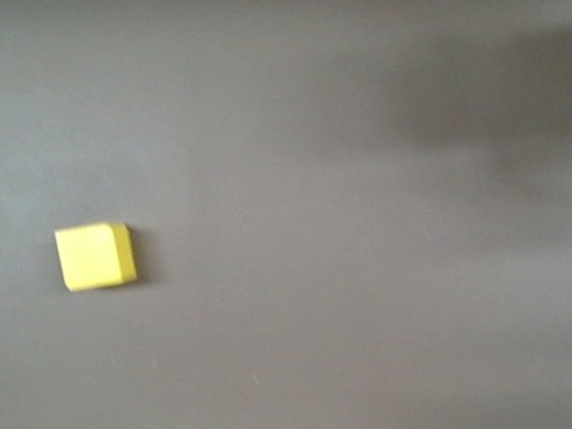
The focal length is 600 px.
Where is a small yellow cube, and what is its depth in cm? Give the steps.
Pixel: (95, 251)
Edges: (60, 261), (132, 250)
Size in pixels = sqrt((132 - 60)^2 + (261 - 250)^2) = 73 px
Actual size: about 6.2 cm
Distance from the camera = focal length * actual size / size in pixels = 600 * 6.2 / 73 = 51.0 cm
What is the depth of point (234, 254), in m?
0.559
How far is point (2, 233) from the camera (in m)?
0.564
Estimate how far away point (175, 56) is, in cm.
54.2
